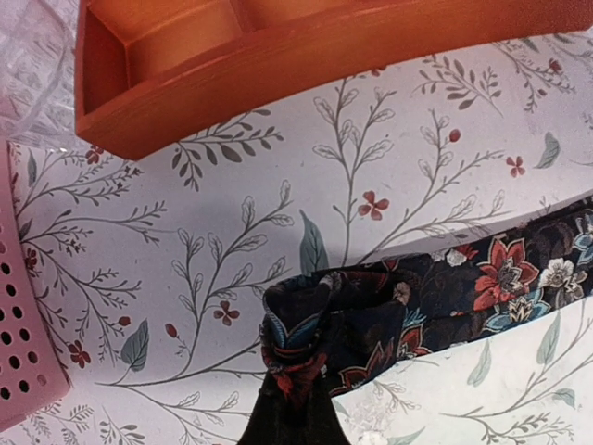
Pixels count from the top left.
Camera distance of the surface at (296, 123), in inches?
6.1 in.
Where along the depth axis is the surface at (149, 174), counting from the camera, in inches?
6.3 in.
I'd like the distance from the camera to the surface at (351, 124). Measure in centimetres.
15.1 cm.
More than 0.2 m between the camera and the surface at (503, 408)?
No.
